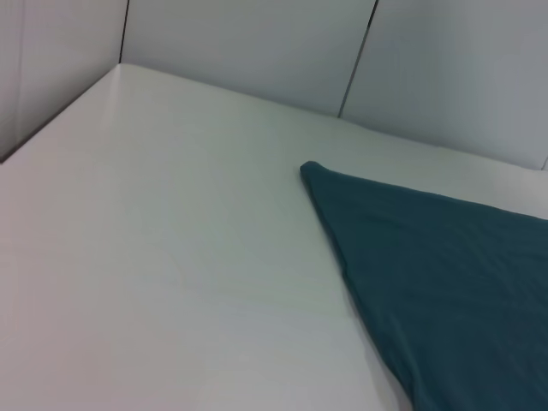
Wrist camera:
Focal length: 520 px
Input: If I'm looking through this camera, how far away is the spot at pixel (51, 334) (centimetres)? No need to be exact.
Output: about 30 centimetres
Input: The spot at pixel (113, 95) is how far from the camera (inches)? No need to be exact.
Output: about 28 inches
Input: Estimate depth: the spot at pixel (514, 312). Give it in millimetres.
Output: about 459 millimetres
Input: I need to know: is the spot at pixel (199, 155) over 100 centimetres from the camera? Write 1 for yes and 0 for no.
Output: 0
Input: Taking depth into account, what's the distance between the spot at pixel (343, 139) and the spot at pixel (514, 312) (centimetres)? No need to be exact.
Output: about 42 centimetres
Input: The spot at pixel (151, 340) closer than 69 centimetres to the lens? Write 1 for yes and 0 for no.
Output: 1
